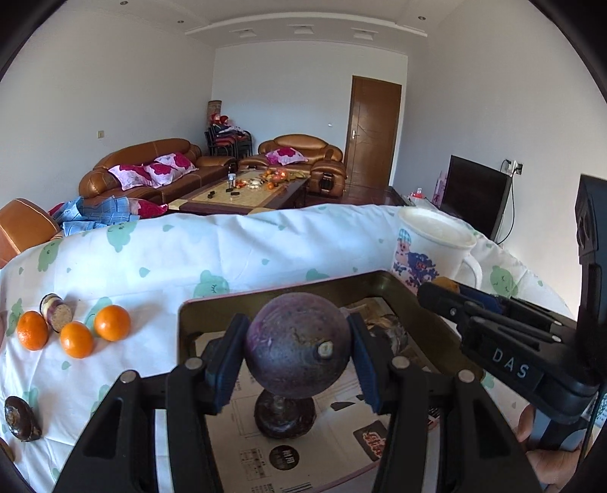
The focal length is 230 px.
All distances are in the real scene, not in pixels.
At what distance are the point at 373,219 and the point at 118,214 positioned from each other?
1339 millimetres

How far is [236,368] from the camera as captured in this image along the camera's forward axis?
0.087 meters

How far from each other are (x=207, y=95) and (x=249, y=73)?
2.906 feet

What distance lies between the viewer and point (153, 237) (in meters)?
0.230

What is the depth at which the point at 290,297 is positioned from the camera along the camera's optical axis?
10.4 cm

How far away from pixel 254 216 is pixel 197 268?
9.7 centimetres

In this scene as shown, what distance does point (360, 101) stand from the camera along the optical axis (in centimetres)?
328.2

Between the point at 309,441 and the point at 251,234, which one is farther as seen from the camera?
the point at 251,234

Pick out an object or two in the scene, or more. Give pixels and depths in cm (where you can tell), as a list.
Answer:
- round purple passion fruit (288,334): 8.8 cm
- dark fruit (21,419)
- small cylinder (57,313)
- metal tray (266,295)

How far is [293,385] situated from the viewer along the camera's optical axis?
0.085 metres

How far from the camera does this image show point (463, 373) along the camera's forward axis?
6.1 centimetres

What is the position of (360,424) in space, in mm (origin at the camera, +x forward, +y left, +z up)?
(129, -45, -117)

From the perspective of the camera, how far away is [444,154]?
2.028 meters

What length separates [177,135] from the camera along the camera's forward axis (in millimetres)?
2928

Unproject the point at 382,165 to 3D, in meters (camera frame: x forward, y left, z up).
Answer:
(3.820, -1.585, 1.722)

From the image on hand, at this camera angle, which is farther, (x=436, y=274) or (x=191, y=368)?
(x=436, y=274)

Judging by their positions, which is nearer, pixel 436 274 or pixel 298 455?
pixel 298 455

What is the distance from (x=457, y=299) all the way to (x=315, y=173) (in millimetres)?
3108
